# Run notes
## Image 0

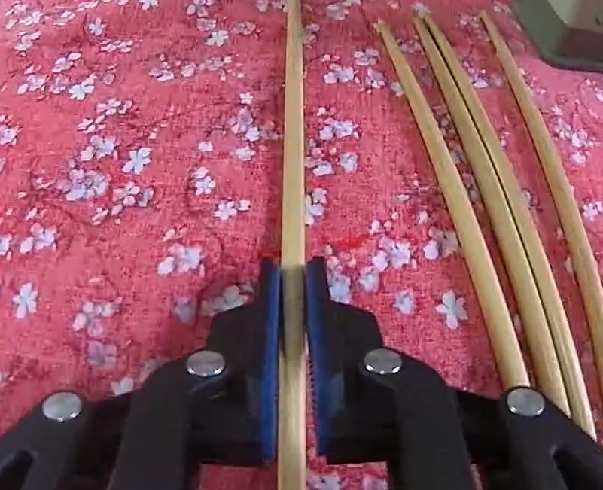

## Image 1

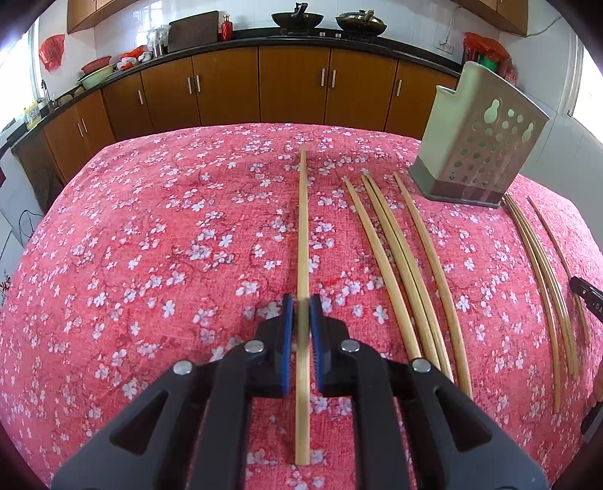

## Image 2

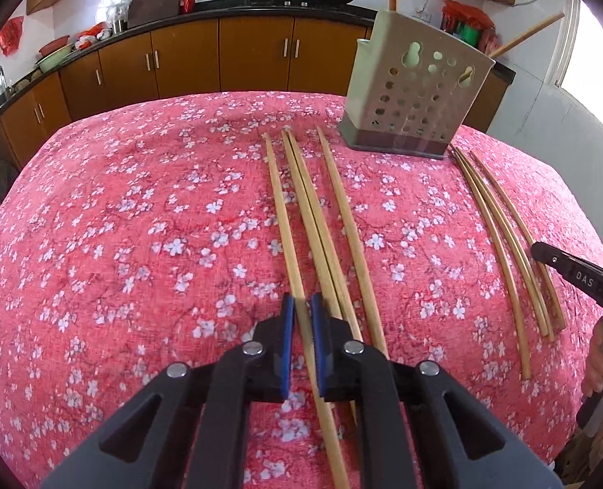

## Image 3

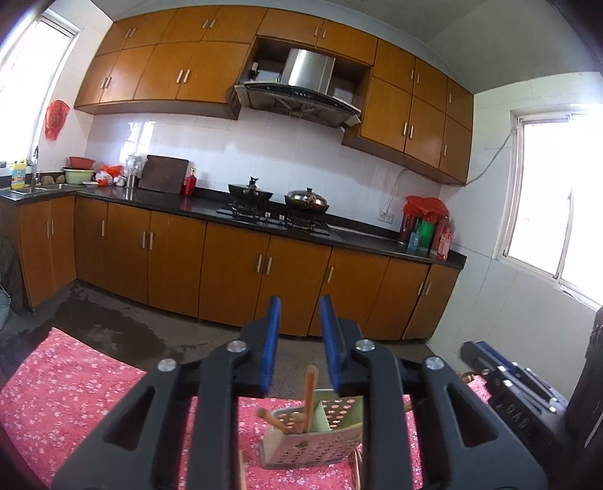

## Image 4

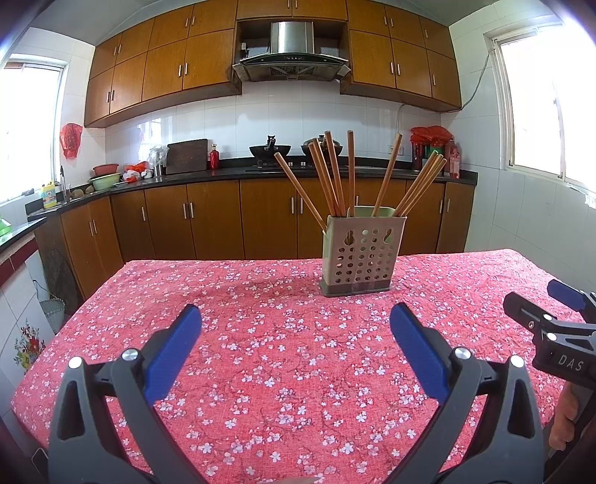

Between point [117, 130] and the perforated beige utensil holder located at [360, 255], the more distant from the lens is point [117, 130].
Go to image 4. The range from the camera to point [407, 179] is 1466 mm.
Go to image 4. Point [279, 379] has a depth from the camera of 223 mm.
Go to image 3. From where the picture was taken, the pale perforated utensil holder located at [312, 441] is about 189 mm away.
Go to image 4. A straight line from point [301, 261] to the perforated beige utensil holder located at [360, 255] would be 169 mm long.
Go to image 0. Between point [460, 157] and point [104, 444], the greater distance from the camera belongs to point [460, 157].
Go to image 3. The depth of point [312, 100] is 1273 mm.
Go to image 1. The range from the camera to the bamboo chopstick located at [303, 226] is 160 mm.
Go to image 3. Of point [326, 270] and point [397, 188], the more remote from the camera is point [397, 188].
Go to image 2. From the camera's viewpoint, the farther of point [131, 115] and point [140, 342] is point [131, 115].
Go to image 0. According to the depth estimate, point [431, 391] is 73 mm from the camera.
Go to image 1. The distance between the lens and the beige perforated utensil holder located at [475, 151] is 153 mm.
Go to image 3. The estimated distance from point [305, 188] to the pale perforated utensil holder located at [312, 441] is 1779 mm.
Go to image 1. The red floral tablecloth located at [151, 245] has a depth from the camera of 147 mm.
